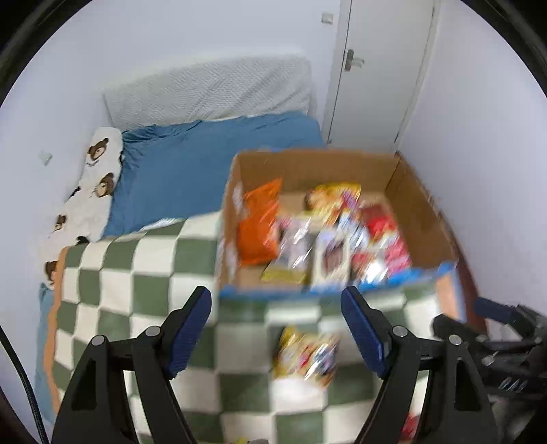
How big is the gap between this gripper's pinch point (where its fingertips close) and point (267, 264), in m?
0.174

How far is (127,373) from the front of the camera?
8.23 inches

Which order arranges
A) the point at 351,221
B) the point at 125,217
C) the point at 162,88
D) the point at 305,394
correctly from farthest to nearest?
the point at 162,88
the point at 125,217
the point at 351,221
the point at 305,394

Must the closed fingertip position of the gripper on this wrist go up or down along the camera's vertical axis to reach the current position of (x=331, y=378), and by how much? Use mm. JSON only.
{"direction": "down", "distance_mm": 166}

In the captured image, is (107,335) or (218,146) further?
(218,146)

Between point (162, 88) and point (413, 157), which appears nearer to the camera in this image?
point (162, 88)

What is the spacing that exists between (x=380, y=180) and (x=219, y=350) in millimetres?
434

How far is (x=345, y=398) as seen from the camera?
0.675ft

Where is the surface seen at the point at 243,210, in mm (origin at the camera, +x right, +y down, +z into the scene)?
(-46, -33, 347)

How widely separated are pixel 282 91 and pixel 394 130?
49.98 inches

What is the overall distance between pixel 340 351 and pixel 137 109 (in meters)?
1.719

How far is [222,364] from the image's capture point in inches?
9.36

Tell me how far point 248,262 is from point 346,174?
0.830 ft

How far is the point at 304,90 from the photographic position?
124.4 cm

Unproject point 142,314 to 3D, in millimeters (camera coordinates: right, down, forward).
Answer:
(-199, 129, 262)

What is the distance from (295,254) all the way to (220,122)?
1289 mm

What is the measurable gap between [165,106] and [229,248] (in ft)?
4.738

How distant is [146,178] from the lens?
0.936 metres

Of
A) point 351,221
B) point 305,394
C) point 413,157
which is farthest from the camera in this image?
point 413,157

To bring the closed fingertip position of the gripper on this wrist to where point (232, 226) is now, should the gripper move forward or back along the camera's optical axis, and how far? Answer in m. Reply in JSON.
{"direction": "forward", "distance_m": 0.145}

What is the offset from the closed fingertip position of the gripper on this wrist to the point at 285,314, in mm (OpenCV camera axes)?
(22, 81, 143)

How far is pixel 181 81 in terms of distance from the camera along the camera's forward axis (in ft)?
3.426

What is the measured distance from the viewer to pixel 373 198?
40.4cm

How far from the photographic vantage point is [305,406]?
208mm

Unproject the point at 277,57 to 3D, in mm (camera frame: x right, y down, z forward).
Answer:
(47, -1144, 1022)

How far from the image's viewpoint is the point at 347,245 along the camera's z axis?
0.286 meters

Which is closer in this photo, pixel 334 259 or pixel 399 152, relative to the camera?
pixel 334 259
